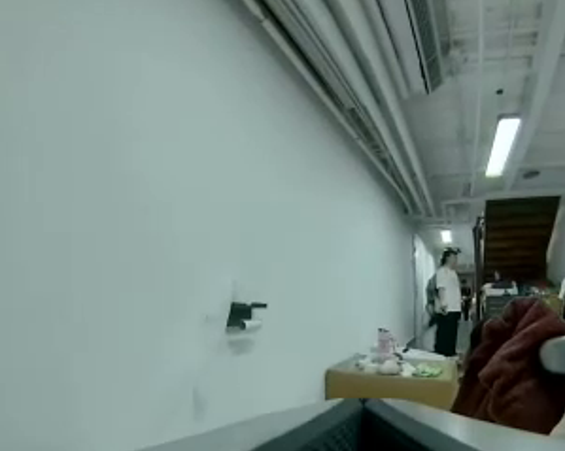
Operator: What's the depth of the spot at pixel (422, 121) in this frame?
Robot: 8.3 ft
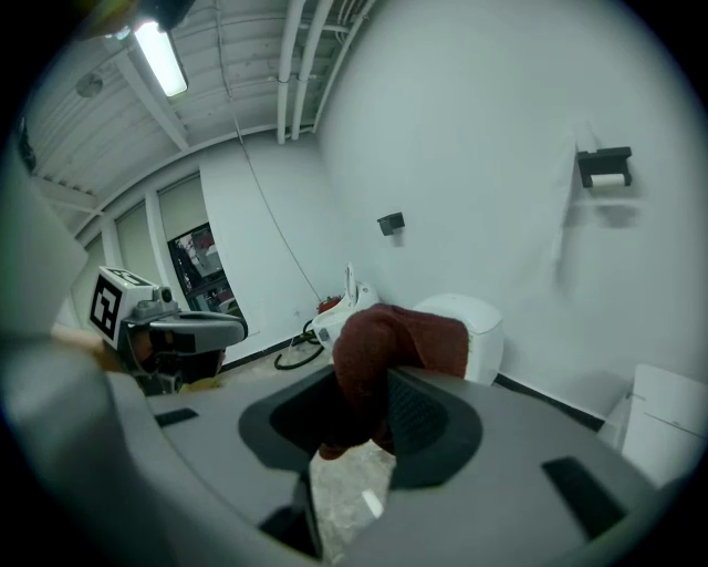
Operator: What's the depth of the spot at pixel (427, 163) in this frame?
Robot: 2.4 ft
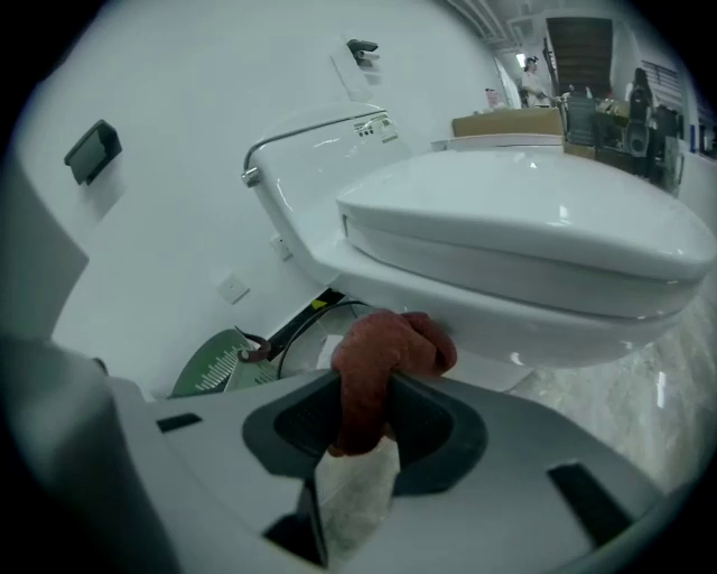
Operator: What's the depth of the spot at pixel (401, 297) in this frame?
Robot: 0.5 ft
